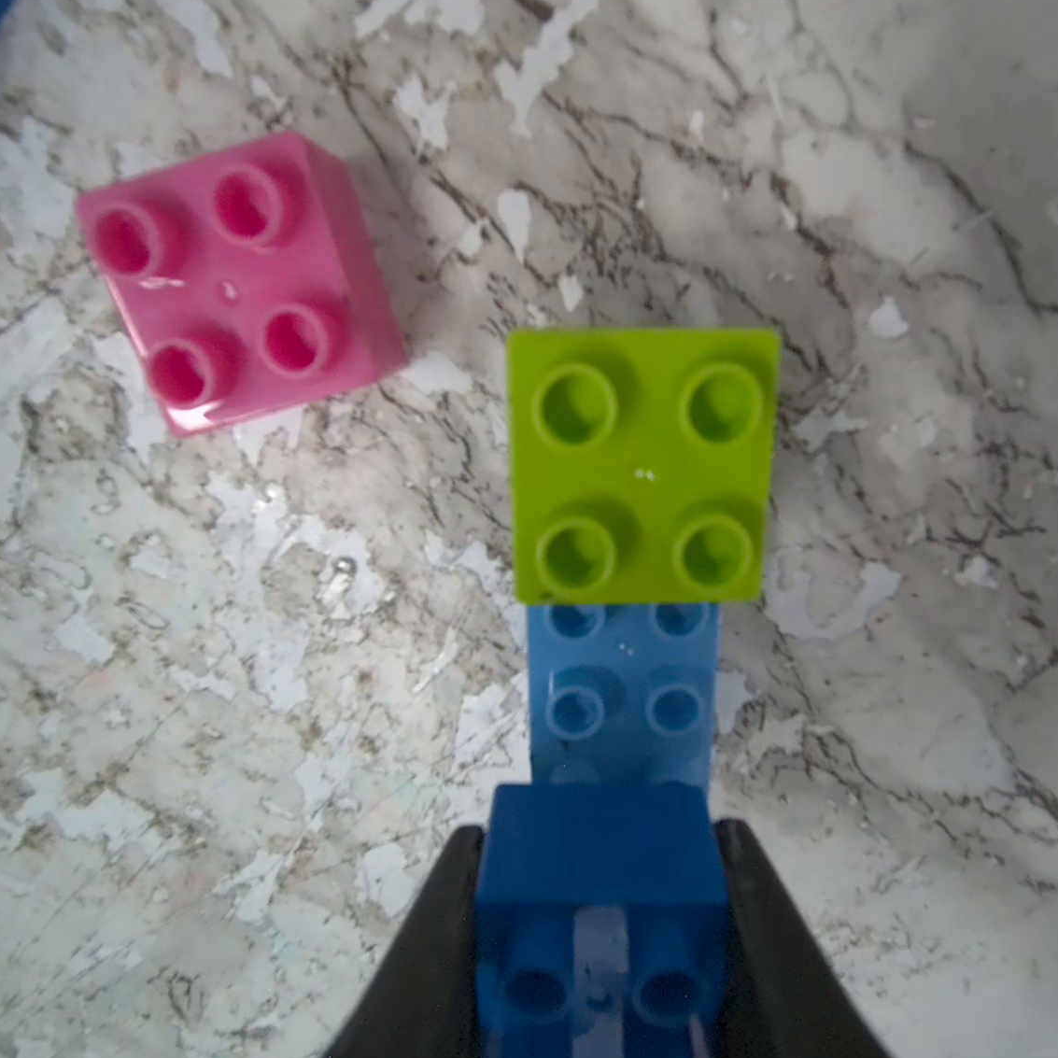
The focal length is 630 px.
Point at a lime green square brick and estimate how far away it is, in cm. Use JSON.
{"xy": [644, 415], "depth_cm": 7.1}
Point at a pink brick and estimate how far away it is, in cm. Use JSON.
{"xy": [227, 244], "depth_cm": 8.4}
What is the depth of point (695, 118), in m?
0.099
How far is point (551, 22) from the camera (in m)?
0.095
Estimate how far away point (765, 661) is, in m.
0.125
